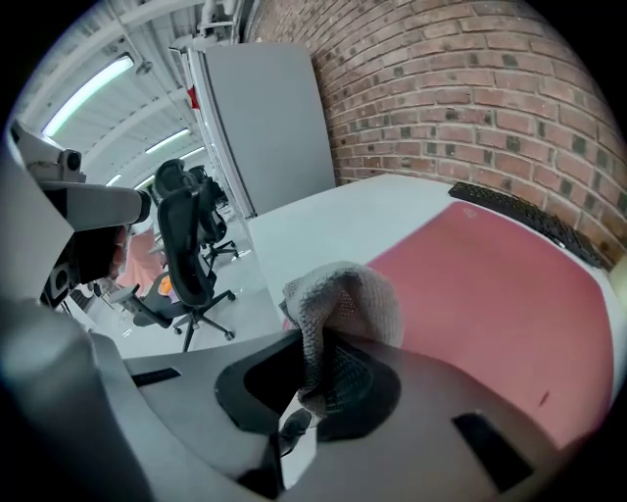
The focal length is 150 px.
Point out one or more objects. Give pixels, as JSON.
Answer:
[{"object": "cloth", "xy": [349, 294]}]

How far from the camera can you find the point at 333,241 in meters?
0.23

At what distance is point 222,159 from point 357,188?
535 mm

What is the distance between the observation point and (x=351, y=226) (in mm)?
248

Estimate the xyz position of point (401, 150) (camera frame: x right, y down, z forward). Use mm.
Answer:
(340, -409, 452)

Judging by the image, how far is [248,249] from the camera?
1.83 m

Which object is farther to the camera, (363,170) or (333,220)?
(363,170)

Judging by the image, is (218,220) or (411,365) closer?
(411,365)

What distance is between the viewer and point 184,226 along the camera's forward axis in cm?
66.2

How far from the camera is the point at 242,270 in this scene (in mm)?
1502

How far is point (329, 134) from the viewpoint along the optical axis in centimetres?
72.2

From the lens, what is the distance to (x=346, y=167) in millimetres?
760

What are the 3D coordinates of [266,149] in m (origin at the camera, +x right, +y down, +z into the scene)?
(-0.206, -0.468, 0.553)

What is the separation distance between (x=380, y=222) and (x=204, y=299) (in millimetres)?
993

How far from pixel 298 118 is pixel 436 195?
2.193ft

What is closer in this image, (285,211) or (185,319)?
(285,211)

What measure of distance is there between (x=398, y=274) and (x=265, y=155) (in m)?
0.69

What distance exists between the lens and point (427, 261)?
0.491 ft
